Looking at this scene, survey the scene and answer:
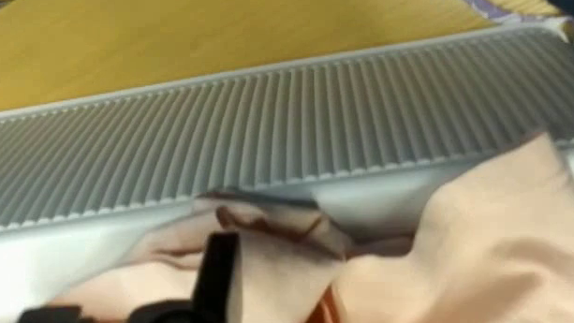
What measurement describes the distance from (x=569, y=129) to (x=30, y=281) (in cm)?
21.4

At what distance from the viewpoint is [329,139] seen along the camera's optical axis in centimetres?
27.7

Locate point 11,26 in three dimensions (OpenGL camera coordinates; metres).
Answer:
(-0.154, 0.075, -0.393)

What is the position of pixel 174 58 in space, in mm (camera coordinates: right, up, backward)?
(-63, 58, -394)

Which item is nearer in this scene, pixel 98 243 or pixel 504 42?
pixel 98 243

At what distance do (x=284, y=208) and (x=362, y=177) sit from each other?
0.033 meters

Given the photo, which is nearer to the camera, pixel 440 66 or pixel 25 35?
pixel 440 66

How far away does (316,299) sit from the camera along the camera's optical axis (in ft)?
0.743

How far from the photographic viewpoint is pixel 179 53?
393mm

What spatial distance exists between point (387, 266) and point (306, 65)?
0.179 m

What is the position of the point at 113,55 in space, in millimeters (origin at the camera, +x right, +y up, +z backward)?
(-98, 60, -395)

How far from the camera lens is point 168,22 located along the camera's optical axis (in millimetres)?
387

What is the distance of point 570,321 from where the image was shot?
239 mm

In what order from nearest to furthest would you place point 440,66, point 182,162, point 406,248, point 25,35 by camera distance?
point 406,248 → point 182,162 → point 440,66 → point 25,35

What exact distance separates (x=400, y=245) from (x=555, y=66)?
0.129m

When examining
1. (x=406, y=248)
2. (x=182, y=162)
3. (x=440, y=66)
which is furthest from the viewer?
(x=440, y=66)

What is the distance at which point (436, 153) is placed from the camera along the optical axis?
24.9cm

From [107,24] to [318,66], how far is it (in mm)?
120

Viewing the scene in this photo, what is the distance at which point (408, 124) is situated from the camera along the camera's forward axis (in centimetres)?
27.8

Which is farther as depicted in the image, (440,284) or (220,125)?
(220,125)

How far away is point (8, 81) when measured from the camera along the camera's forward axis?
40.4 cm

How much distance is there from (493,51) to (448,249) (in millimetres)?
144

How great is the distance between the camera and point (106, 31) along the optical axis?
391mm
